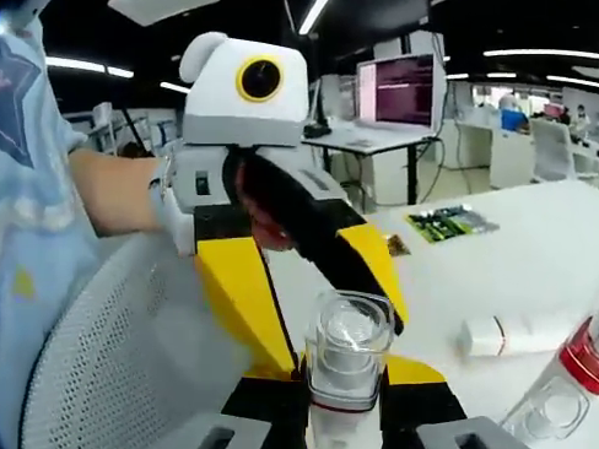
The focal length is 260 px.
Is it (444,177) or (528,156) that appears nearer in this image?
(528,156)

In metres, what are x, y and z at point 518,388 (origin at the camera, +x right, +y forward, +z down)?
(0.185, 0.132, 0.146)

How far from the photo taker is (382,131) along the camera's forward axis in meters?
0.719

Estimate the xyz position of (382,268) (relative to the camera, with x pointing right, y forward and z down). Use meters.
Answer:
(0.033, 0.098, 0.017)

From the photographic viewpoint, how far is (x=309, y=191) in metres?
0.132

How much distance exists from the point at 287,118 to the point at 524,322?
27.3cm

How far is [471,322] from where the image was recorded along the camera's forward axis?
0.193 metres

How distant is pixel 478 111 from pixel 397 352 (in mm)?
3401

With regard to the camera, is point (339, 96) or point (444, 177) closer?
point (444, 177)

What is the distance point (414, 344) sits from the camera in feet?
0.724

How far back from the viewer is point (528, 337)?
0.152 m

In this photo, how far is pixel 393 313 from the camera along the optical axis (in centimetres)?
8.6

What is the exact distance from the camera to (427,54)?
0.533 meters

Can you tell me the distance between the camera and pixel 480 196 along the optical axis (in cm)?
52.2

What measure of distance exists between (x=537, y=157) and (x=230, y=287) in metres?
2.284

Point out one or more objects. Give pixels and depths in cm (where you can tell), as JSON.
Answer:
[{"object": "mesh chair", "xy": [122, 396]}, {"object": "bottle", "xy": [349, 362], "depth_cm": 7.2}]

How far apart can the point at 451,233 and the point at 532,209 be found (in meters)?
0.275
